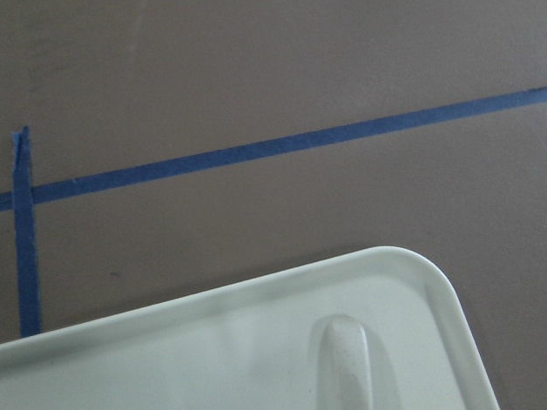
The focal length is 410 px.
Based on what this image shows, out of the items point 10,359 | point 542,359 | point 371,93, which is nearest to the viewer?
point 10,359

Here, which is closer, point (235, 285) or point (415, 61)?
point (235, 285)

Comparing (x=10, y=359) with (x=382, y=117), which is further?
(x=382, y=117)

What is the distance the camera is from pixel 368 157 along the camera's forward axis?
0.228 meters

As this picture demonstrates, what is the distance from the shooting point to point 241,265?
0.672ft

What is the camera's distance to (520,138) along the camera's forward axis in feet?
0.783

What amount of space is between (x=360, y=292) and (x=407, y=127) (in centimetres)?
10.1

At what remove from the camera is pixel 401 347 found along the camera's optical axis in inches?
7.73

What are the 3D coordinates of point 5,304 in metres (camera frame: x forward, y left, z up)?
(0.192, 0.128, -0.047)

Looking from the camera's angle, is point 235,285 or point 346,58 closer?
point 235,285

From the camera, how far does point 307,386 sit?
18.8 cm

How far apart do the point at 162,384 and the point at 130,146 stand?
12.3 cm

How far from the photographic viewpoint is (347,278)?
8.04 inches

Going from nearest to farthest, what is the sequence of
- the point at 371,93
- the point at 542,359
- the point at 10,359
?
the point at 10,359, the point at 542,359, the point at 371,93

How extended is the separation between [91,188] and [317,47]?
15.5 cm

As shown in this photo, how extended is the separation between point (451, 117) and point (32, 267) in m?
0.242

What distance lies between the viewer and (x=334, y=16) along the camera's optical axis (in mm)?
258

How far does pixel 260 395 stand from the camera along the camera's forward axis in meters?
0.185

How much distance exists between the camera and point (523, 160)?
0.234 metres

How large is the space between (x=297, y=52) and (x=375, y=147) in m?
0.076

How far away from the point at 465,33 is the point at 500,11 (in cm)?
3.3

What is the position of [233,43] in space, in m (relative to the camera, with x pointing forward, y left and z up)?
(0.246, 0.024, 0.098)

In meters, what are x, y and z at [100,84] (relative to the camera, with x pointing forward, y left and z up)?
(0.232, 0.099, 0.069)
